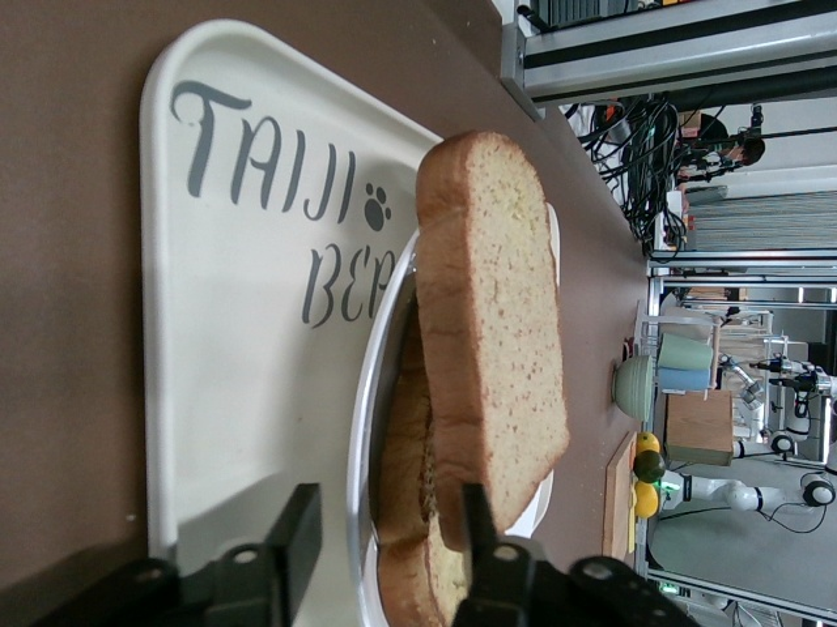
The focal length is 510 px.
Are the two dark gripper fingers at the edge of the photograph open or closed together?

The gripper fingers are open, with a clear gap between them.

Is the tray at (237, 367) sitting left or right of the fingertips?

Left!

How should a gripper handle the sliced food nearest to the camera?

It should be held with a light, even grip so that the soft bread is not crushed or torn.

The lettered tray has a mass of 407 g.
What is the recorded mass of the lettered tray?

The recorded mass of the lettered tray is 407 g.

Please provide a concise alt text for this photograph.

Bread slices rest in a dish beside a white tray with grey lettering on a brown table, with robotic arms in the background.

